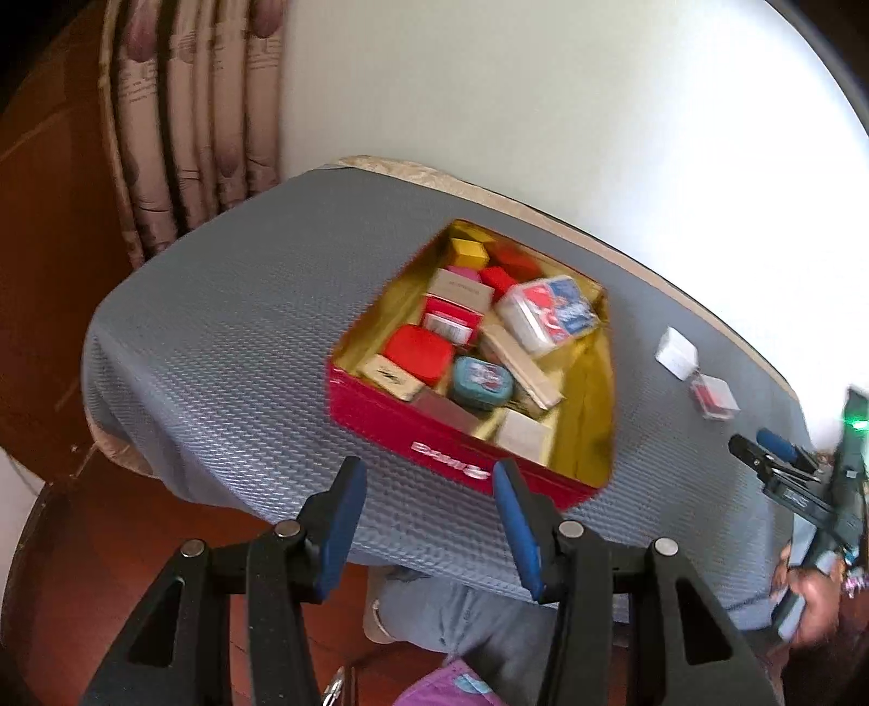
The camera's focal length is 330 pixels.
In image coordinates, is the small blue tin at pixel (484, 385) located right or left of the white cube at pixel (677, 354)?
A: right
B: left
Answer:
B
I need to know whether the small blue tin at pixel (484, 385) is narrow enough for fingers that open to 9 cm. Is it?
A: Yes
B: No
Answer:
A
